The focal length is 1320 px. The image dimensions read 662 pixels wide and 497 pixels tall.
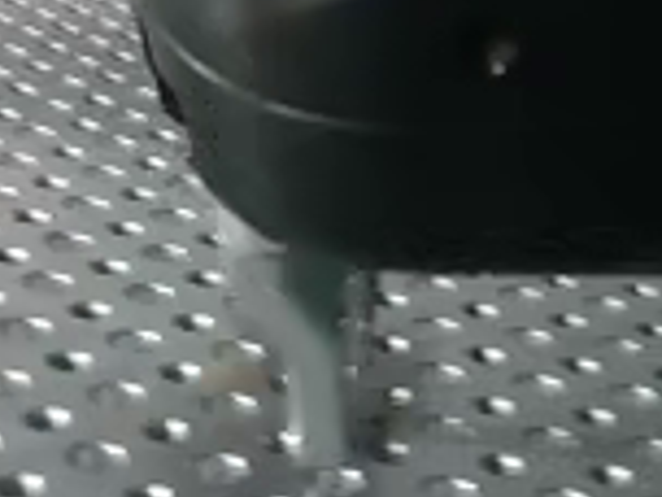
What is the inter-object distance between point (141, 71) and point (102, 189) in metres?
0.089

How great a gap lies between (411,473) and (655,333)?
0.288 ft

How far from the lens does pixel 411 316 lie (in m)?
0.282

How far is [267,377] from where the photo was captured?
252 mm

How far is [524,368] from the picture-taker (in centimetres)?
26.7

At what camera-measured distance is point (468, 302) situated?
0.951 feet

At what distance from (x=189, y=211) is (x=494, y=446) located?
110 mm

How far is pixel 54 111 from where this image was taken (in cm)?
36.9

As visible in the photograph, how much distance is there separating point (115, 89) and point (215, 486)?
19.1 centimetres

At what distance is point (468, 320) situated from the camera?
0.927ft

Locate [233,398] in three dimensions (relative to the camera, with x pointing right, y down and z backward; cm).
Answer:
(-1.8, 2.8, -24.5)

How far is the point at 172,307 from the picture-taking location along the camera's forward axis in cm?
27.3

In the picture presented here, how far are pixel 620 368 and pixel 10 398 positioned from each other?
0.121 meters

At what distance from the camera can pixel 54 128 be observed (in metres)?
0.353

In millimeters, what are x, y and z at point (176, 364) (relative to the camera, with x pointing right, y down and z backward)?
(-29, 22, -253)

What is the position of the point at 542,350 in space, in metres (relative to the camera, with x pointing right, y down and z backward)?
(0.044, 0.021, -0.274)

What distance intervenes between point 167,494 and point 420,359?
67 mm

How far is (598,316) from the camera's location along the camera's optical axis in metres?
0.293
